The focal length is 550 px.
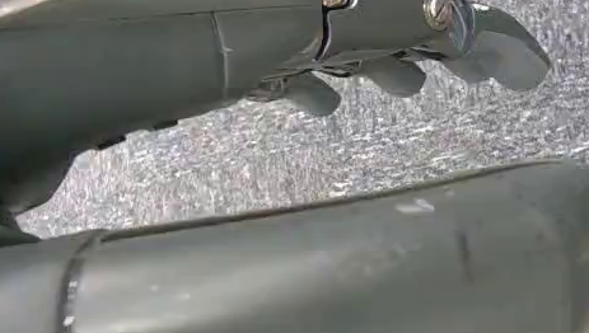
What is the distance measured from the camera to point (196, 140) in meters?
0.960

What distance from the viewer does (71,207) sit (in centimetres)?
117.4

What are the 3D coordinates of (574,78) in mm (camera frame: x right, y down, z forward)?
(308, -100, 568)

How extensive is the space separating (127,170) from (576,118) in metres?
0.794

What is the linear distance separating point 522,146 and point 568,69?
0.099 m

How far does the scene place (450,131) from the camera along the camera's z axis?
0.659 metres

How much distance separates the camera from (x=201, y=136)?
3.123ft

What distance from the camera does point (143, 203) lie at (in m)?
1.037

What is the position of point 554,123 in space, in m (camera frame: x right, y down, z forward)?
(0.290, -0.050, 0.577)

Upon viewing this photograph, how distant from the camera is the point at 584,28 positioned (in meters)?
0.565

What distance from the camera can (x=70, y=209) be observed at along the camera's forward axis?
46.23 inches

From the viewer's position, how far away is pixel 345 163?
0.765 m

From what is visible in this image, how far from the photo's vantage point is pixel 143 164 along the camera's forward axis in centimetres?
104.3

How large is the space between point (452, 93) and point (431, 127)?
4.9cm

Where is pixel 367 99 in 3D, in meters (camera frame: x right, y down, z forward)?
(0.100, -0.090, 0.743)
